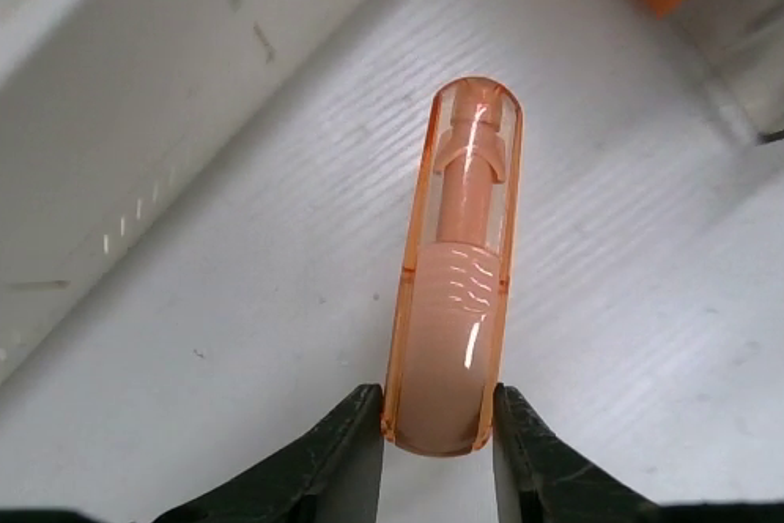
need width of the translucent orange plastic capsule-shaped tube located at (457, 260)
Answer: About 2.4 centimetres.
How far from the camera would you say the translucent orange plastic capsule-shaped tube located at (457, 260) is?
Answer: Roughly 13.3 centimetres.
